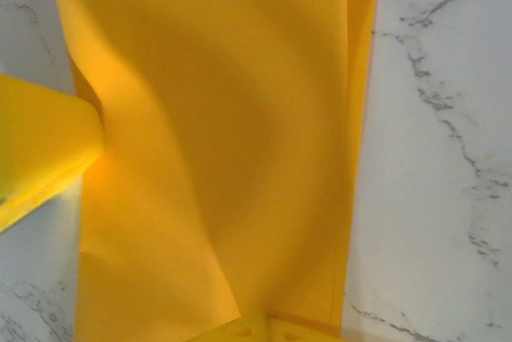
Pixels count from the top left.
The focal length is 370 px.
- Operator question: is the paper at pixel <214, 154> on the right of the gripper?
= no
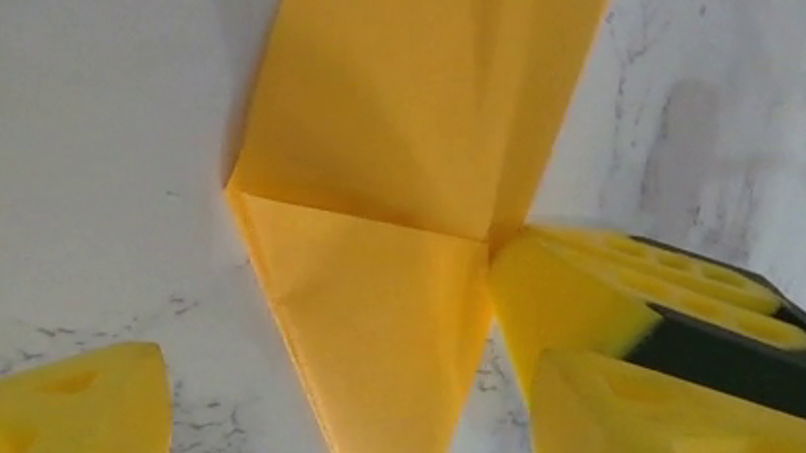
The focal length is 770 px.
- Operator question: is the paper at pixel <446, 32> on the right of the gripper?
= yes
